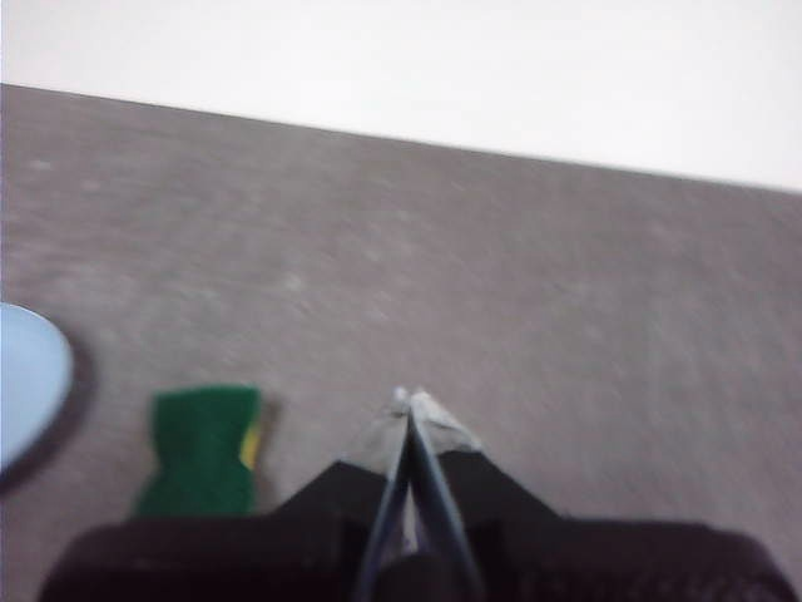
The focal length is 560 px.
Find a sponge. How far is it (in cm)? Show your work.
Position in the image: (202, 449)
Endpoints: (153, 444), (257, 462)
Apparent size = √((257 − 153)² + (462 − 444)²) = 106 px
Real size ≈ 6.3 cm
Depth = focal length × real size / apparent size = 560 × 6.3 / 106 = 33.3 cm
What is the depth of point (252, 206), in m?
0.62
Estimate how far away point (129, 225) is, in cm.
57.5
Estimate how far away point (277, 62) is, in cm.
74.9
